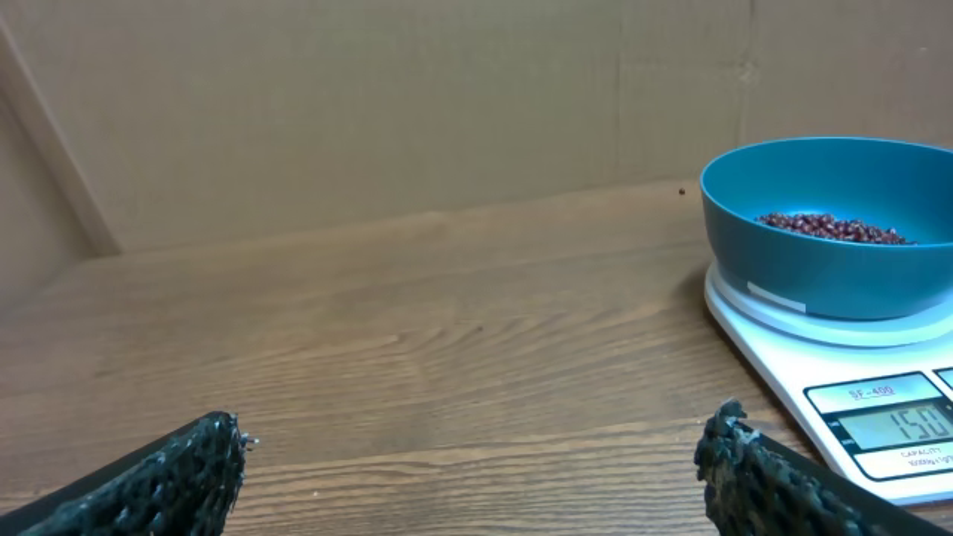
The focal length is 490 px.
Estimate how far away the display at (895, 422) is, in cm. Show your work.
Actual size ≈ 1.9 cm
Endpoints: (894, 409), (899, 444)
Apparent size = sqrt((899 - 894)^2 + (444 - 409)^2) = 35 px
Depth = focal length * actual size / apparent size = 490 * 1.9 / 35 = 26.6 cm
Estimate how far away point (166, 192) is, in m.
0.59
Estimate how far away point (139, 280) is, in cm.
54.9
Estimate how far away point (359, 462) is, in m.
0.29
